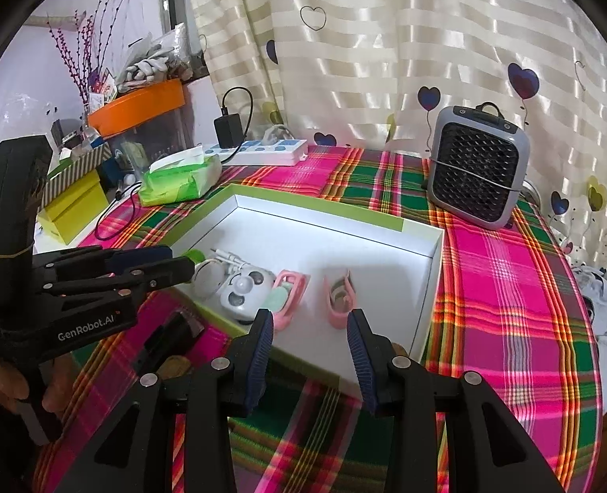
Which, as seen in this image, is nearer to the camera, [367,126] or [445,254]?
[445,254]

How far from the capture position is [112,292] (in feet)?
0.309

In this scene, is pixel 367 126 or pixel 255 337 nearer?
pixel 255 337

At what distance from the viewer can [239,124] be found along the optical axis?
433 millimetres

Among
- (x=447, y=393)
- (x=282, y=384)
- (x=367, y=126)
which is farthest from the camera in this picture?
(x=367, y=126)

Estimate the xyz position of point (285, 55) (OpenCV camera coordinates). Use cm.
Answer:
(-3.4, -34.2, 33.7)

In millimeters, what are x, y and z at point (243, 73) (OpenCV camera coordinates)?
(-122, -349, 393)

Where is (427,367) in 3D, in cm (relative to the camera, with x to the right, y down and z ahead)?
(8.4, 8.2, 13.6)

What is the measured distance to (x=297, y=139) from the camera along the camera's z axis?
1.577 ft

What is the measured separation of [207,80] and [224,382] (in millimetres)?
624

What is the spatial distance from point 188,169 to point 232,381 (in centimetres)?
35.6

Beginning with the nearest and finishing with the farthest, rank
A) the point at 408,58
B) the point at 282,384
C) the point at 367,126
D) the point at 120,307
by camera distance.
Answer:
the point at 120,307 → the point at 282,384 → the point at 408,58 → the point at 367,126

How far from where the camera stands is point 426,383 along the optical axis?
6.2 centimetres

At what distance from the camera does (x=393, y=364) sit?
0.243 feet

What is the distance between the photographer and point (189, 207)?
0.330 m

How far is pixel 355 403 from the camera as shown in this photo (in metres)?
0.127

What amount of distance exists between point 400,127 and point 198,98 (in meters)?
0.481

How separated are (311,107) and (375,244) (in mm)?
324

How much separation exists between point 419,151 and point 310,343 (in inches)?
16.01

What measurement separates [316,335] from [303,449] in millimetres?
83

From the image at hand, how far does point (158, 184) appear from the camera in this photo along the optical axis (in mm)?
345

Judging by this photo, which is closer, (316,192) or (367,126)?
(316,192)

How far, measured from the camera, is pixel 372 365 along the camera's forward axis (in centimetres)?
7.5
